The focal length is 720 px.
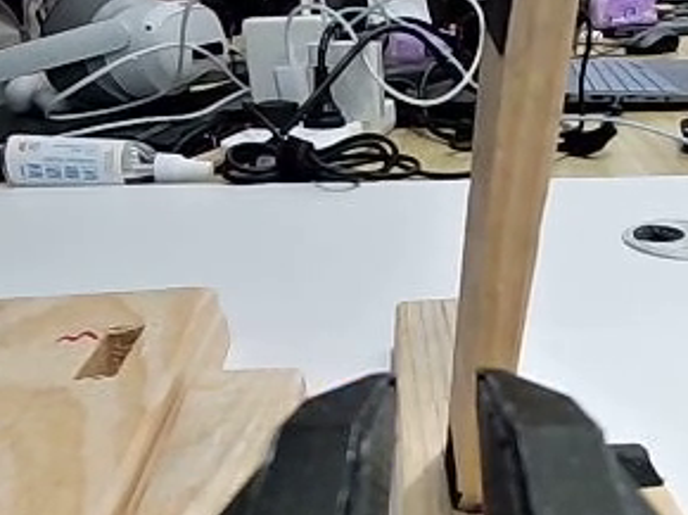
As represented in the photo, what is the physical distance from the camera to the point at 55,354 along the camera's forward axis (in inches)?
9.64

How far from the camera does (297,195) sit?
0.49 m

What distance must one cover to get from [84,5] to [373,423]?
70.4cm

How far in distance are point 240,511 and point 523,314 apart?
7.6 centimetres

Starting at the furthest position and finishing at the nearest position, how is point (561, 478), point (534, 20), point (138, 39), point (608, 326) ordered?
point (138, 39) > point (608, 326) > point (534, 20) > point (561, 478)

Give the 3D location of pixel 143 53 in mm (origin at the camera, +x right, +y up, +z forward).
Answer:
(-170, 173, 677)

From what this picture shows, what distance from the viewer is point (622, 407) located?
0.23 meters

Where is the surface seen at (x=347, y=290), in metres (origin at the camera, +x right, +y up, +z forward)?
(0.002, -0.016, 0.336)

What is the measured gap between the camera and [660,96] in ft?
2.46

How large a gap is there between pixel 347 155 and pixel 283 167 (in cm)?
5.0

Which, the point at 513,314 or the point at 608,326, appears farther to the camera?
the point at 608,326

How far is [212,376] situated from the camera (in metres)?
0.23

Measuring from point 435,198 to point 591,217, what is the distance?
0.337 ft

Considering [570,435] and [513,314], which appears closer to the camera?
[570,435]

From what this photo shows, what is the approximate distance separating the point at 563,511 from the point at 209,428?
152 mm

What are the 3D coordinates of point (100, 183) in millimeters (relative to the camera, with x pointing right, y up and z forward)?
(-170, 50, 546)

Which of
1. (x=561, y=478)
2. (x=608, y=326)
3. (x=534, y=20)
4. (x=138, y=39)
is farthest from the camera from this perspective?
(x=138, y=39)

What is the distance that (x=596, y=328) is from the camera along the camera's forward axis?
284 millimetres

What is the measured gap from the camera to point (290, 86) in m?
0.63

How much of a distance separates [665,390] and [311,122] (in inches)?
16.21

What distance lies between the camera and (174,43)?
2.252 ft

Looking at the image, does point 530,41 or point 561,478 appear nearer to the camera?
point 561,478

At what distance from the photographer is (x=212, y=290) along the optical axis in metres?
0.29
